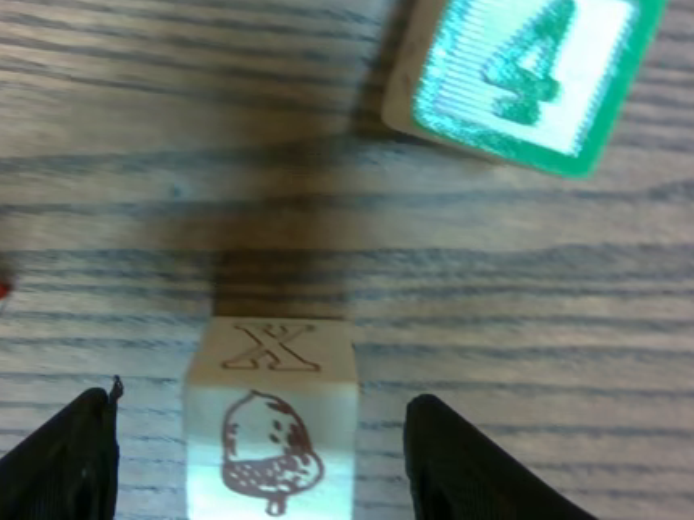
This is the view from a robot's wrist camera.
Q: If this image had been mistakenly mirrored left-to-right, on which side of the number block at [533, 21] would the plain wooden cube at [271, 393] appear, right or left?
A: right
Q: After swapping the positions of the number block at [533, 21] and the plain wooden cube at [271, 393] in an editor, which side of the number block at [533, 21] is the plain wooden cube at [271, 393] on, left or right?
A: right
